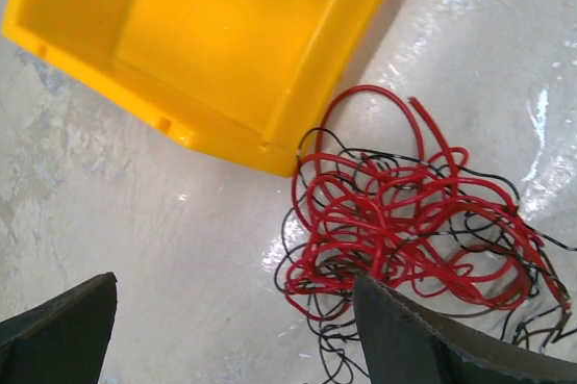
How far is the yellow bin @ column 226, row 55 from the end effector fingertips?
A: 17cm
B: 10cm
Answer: A
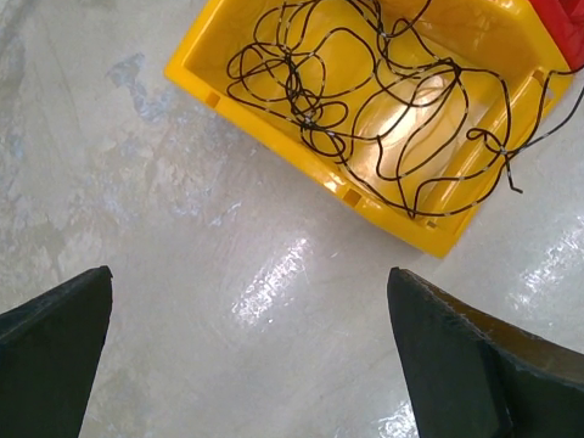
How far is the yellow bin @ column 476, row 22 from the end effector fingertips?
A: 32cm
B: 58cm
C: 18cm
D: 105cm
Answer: C
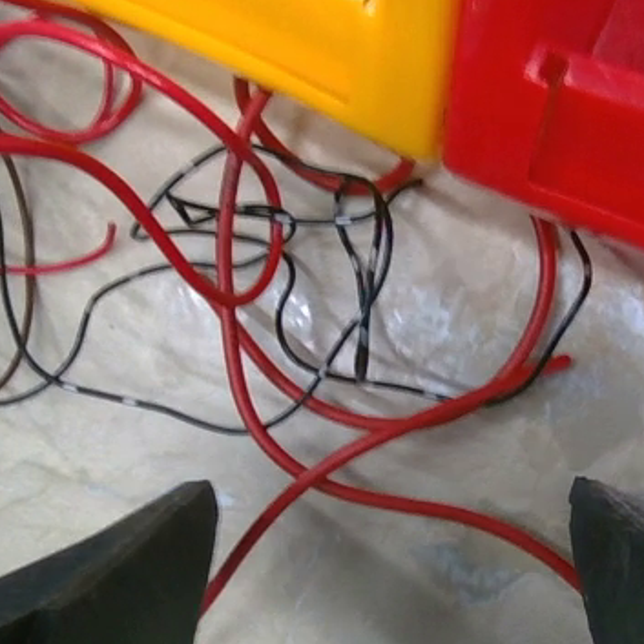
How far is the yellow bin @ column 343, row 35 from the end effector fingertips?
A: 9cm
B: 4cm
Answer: A
